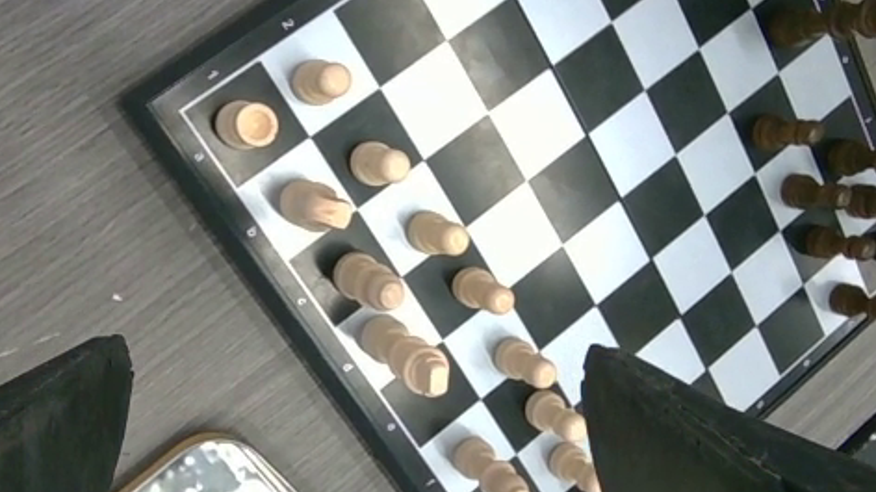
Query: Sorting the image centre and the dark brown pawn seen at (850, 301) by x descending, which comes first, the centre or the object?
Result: The object.
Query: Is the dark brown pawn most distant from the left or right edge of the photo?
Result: Left.
